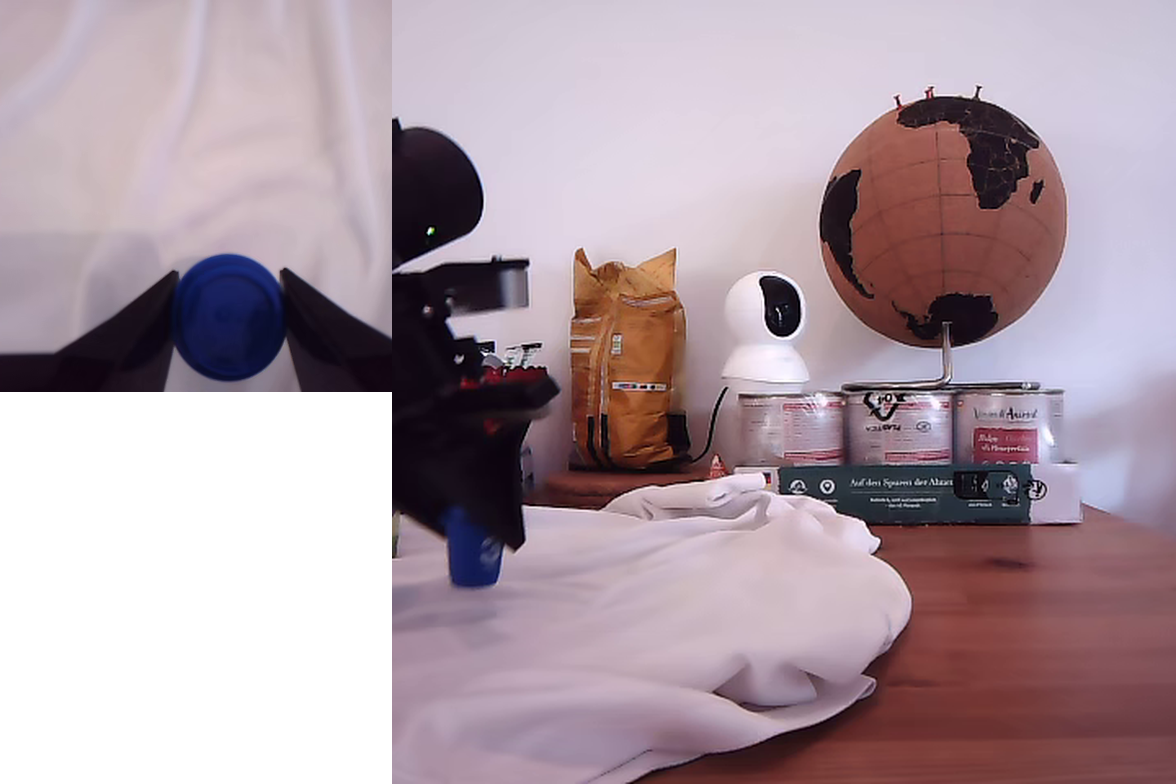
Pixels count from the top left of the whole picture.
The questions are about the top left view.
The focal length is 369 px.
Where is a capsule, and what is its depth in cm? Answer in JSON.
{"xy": [229, 316], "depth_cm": 10.3}
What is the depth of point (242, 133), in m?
0.19
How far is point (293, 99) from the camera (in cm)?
19.2
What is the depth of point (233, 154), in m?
0.19
